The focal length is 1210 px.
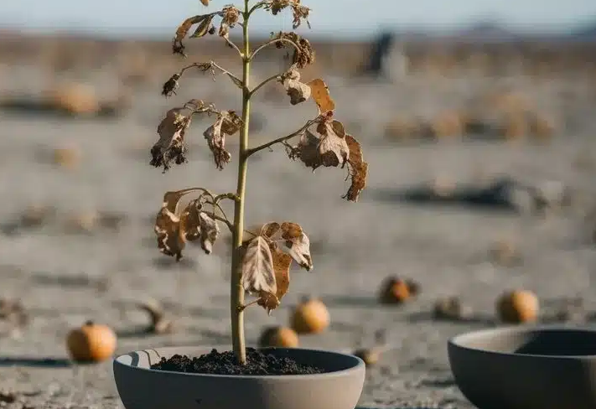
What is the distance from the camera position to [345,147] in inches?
236

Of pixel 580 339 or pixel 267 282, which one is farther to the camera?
pixel 580 339

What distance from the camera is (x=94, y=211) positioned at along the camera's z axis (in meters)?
18.5

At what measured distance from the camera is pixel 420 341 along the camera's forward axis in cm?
1047

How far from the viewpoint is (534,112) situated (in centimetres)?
3076

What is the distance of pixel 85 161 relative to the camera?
23271mm

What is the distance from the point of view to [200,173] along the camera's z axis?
22.4 meters

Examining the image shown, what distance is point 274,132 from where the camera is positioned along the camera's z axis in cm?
2571

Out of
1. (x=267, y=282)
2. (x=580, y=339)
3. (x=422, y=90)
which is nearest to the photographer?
(x=267, y=282)

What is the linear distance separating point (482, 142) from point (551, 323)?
49.6 feet

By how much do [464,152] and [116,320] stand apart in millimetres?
14990

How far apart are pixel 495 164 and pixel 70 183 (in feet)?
27.7

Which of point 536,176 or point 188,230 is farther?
point 536,176

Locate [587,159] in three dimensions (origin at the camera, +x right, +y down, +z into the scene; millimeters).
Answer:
(5771, -896, 24563)

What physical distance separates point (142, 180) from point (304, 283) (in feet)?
28.3

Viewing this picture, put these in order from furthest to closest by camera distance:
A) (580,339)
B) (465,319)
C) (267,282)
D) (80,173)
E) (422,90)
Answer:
1. (422,90)
2. (80,173)
3. (465,319)
4. (580,339)
5. (267,282)

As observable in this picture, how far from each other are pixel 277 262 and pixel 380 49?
93.4 ft

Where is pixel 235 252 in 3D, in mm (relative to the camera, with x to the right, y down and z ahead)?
(-319, 245, 6120)

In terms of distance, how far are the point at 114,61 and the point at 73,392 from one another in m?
55.2

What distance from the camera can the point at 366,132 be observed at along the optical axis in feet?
87.7

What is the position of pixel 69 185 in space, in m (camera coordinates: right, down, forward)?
(-3.97, -0.33, 20.85)

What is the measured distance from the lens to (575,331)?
7610 mm
